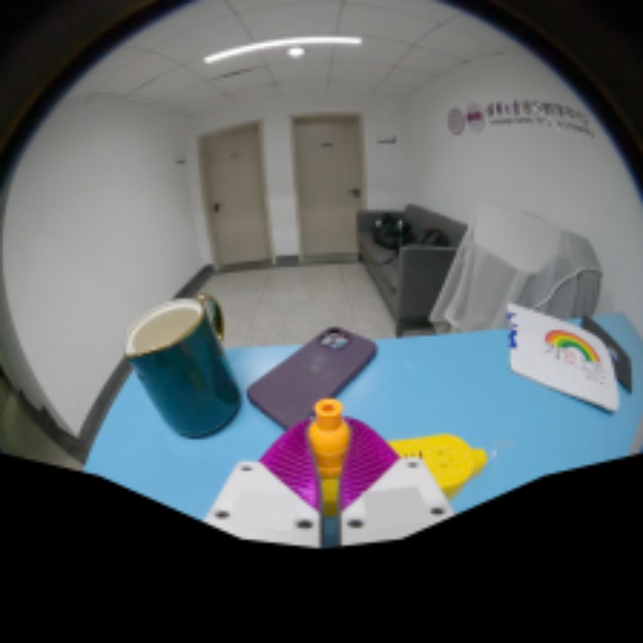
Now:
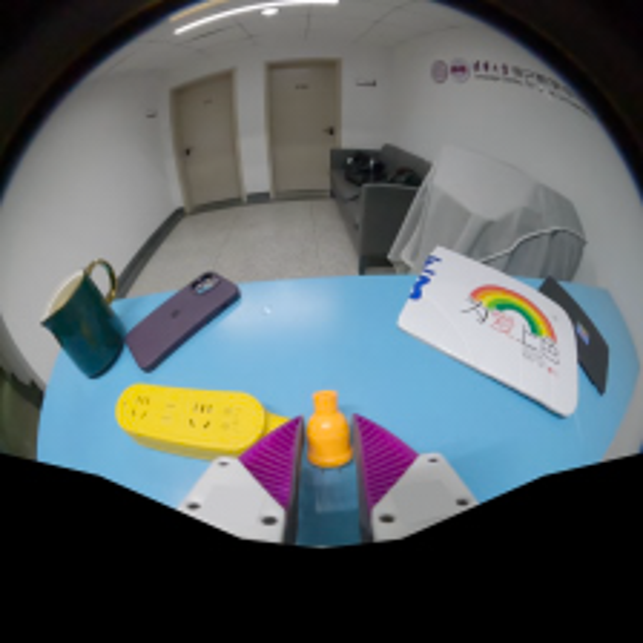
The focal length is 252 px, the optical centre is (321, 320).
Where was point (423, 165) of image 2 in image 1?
[450, 224]
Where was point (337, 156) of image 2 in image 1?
[364, 219]
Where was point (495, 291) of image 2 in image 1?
[558, 334]
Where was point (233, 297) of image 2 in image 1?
[372, 353]
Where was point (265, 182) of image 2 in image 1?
[294, 244]
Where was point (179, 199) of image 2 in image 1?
[208, 256]
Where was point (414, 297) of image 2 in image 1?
[513, 346]
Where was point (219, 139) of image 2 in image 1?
[248, 197]
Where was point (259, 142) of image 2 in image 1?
[288, 203]
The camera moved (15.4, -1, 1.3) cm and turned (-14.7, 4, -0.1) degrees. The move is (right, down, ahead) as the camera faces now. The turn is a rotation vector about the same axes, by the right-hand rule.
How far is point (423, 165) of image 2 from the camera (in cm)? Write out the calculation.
Match in image 1: (450, 224)
Lens distortion: too large to triangulate
Estimated depth: about 169.9 cm
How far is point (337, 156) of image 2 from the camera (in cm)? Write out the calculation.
Match in image 1: (364, 219)
Lens distortion: too large to triangulate
Estimated depth: about 256.9 cm
